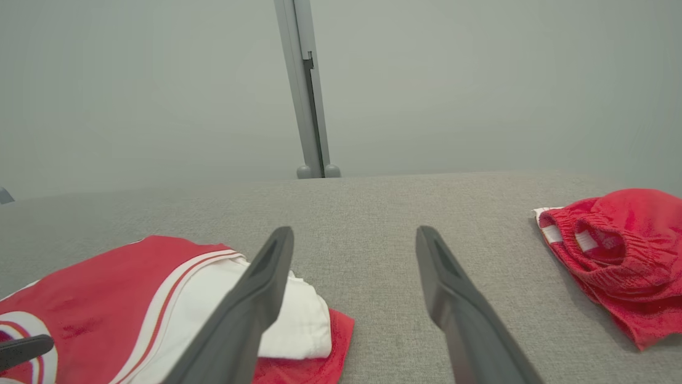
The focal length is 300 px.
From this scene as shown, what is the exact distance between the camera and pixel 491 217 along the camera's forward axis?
0.332 m

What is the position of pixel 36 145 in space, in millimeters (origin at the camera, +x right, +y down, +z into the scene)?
(-868, -132, 859)

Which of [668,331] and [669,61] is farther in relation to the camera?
[669,61]

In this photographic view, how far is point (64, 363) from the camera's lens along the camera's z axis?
181mm

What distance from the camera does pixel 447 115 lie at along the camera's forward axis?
2.329 ft

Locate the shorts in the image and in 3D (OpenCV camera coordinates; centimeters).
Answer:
(638, 256), at (19.2, 4.2, 18.5)

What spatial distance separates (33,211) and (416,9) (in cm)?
75.6

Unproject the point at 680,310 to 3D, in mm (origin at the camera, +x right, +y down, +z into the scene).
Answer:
(231, 80, 187)

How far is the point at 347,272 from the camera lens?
0.893 feet

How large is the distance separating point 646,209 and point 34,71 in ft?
3.892

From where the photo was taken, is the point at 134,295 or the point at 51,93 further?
the point at 51,93

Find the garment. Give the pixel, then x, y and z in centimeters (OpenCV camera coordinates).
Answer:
(109, 293), at (-17.2, 7.5, 22.2)

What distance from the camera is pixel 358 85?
69.7 cm

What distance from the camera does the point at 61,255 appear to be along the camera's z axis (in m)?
0.343

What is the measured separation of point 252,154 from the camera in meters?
0.812

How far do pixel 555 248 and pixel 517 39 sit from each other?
1.736 ft

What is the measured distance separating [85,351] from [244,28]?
65.6 cm

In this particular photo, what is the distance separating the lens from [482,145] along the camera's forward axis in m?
0.737

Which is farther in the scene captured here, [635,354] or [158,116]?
[158,116]
